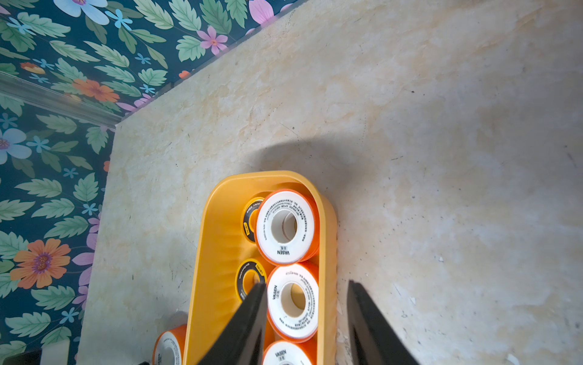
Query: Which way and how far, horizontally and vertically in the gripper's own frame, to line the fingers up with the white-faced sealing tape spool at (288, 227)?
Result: left 0.012 m and down 0.052 m
